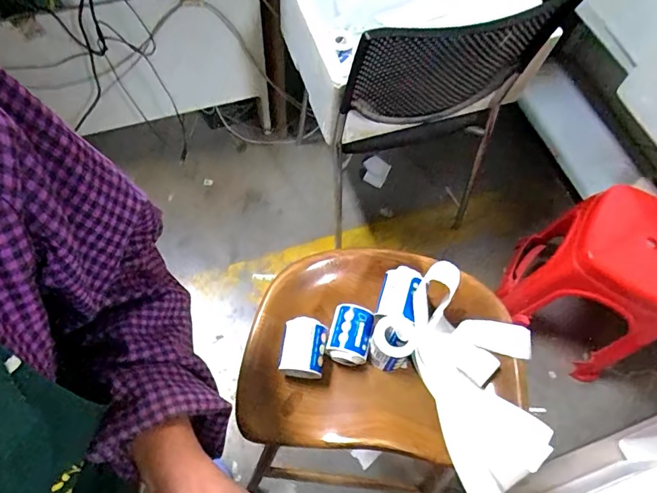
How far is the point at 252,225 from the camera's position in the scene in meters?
1.485

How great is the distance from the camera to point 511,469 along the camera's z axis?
55.8cm

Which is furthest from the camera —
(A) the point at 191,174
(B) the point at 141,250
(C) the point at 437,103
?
(A) the point at 191,174

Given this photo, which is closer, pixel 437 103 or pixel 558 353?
pixel 437 103

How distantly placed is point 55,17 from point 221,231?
71.9 cm

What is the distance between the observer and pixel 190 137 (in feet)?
4.928

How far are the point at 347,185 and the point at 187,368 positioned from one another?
112.7 cm

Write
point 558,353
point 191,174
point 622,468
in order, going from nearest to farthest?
point 622,468 < point 558,353 < point 191,174

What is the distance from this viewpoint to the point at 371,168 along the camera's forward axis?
146.8 centimetres

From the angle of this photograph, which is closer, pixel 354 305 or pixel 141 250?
pixel 141 250

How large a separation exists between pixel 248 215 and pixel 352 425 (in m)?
1.021

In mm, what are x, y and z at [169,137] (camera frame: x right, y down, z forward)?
(-516, -355, 1466)

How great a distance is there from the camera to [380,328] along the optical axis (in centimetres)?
59.6

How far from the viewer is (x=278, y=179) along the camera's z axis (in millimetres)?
1490

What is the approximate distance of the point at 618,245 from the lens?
1.246m

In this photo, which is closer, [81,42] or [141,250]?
[141,250]

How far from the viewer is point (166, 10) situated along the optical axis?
1.266 m

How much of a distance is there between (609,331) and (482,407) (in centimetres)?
82.1

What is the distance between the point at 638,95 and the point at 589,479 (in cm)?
94.9

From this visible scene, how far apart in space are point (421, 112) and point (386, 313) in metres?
0.551

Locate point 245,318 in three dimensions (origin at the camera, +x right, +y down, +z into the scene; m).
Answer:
(-0.246, 0.214, 1.337)

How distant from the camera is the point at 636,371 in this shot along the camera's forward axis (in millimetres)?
1491

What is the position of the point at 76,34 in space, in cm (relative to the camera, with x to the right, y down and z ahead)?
(-63.6, -53.6, 114.1)
